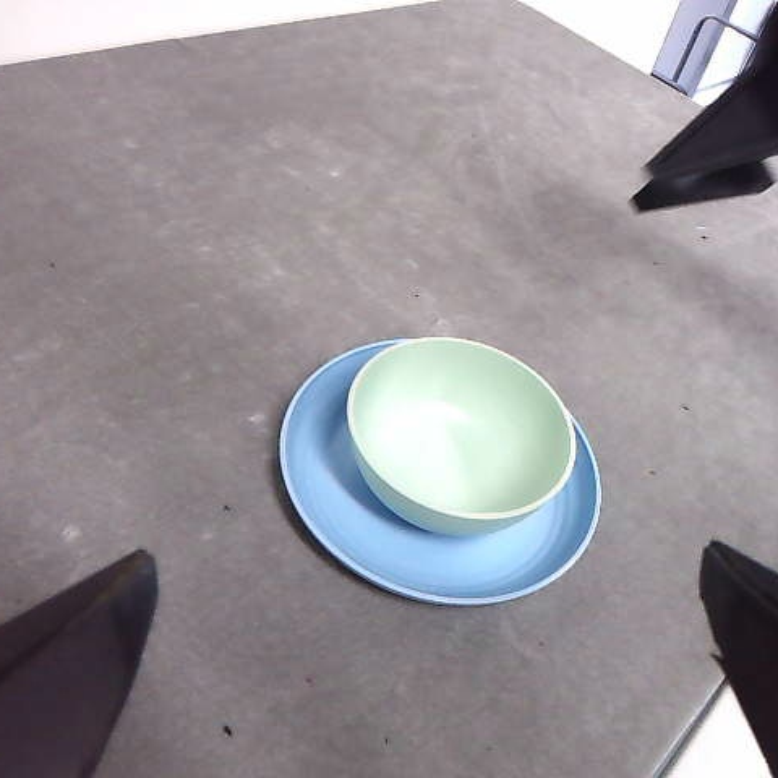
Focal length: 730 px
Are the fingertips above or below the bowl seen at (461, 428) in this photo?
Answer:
The fingertips appear below the bowl seen at (461, 428) in the photo.
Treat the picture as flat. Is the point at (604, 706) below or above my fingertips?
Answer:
In the picture, the point at (604, 706) is below the fingertips.
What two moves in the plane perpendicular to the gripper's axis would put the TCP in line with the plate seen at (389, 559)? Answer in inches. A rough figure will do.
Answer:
Shift 1 inch left and 6 inches down.
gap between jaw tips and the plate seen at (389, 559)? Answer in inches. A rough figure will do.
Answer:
roughly 12 inches
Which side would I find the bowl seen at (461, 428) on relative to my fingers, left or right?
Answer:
Easy: right.
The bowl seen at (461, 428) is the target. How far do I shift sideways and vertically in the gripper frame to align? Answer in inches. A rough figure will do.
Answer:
The gripper should go 1 inch right and 5 inches down.
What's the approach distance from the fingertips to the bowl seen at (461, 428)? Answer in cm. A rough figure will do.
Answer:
About 34 centimeters.
